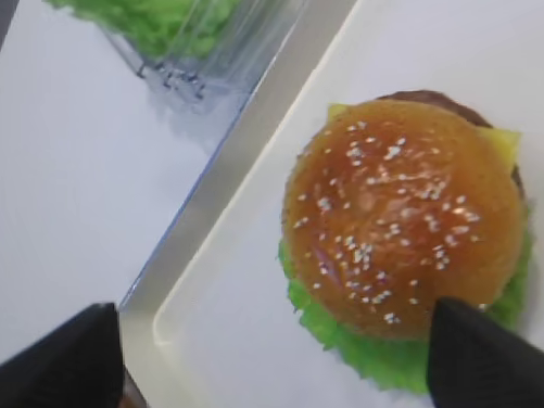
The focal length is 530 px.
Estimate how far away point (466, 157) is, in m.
0.176
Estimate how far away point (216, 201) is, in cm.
32.2
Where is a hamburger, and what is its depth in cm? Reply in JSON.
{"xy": [405, 232], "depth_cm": 17.6}
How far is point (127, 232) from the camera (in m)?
0.389
